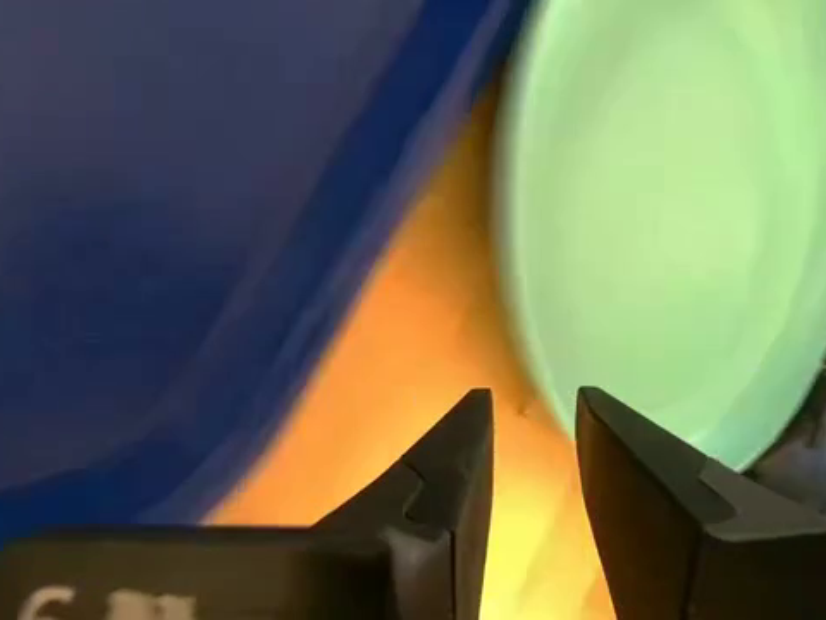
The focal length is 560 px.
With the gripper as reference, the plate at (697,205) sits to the right.
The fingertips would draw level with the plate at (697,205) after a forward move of 17.6 cm.
